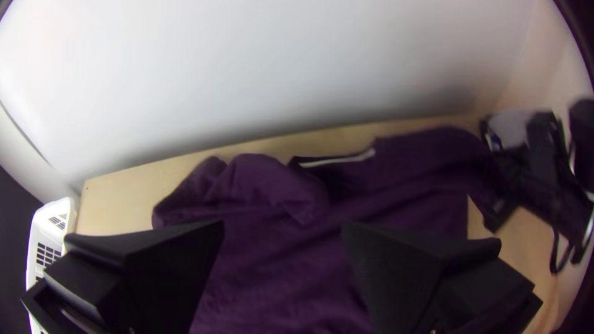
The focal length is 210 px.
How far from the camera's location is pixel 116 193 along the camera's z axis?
1.120 feet

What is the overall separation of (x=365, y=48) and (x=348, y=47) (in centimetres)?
4.1

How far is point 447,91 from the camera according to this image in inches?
18.56

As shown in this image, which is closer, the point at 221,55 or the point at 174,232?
the point at 174,232

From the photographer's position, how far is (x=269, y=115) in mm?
484

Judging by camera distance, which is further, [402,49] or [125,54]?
[402,49]

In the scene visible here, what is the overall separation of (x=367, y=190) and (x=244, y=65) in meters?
0.312

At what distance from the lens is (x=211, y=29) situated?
293 mm

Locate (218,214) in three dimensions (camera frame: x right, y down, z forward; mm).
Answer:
(-92, 64, 298)

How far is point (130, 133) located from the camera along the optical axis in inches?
17.17

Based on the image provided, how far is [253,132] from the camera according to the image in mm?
518

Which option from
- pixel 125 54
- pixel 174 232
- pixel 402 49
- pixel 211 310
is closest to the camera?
pixel 174 232

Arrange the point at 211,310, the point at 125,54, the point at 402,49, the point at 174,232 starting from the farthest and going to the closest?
the point at 402,49 → the point at 125,54 → the point at 211,310 → the point at 174,232

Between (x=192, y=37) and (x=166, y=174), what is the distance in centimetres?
25.6

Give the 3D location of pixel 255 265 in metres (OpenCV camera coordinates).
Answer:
(-0.035, 0.122, 0.258)

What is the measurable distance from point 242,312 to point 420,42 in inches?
24.10

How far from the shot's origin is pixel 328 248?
0.268m

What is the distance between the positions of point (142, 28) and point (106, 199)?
0.346 metres

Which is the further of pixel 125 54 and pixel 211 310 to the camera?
pixel 125 54

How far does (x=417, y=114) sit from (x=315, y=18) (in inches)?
17.30

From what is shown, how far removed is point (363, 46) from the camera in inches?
14.13

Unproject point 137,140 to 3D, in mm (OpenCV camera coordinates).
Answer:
(-378, -80, 460)

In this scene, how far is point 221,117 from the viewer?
46.2cm
